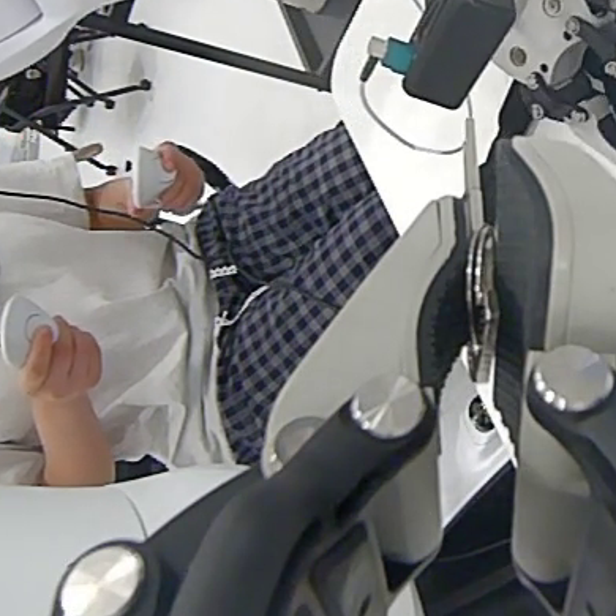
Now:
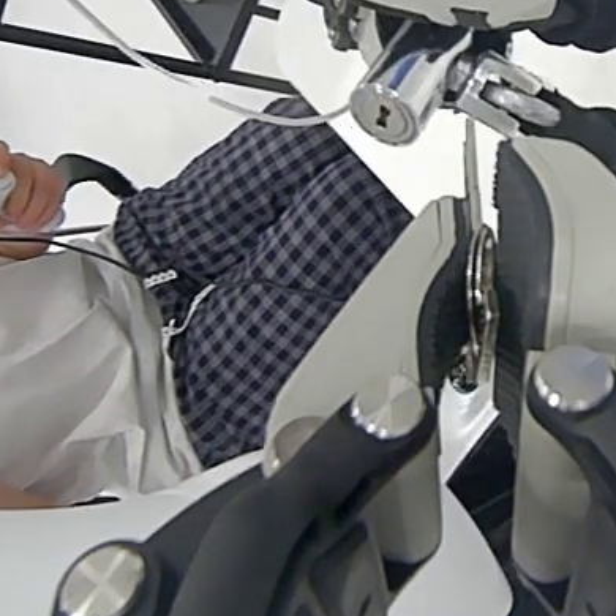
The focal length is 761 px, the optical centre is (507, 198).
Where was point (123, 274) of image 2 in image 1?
[193, 261]
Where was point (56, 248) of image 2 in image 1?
[149, 230]
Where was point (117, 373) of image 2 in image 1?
[171, 351]
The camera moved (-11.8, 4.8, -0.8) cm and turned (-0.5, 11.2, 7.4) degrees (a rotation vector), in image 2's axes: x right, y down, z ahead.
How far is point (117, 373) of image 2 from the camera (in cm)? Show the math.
Match in image 1: (171, 351)
Lens distortion: small
With the camera's turn undone = (171, 351) rotated by (0.5, -11.2, -7.4) degrees = (1, 418)
Shift in x = 1 - 117 = -116 px
Pixels from centre = 1 - 507 = -506 px
Depth = (focal length × move right - pixels from centre × move ahead) / shift = (761 × (-11.8) - (-506) × (-0.8)) / (-116) = (-8979.8 - 404.8) / (-116) = -9384.6 / (-116) = 80.9 cm
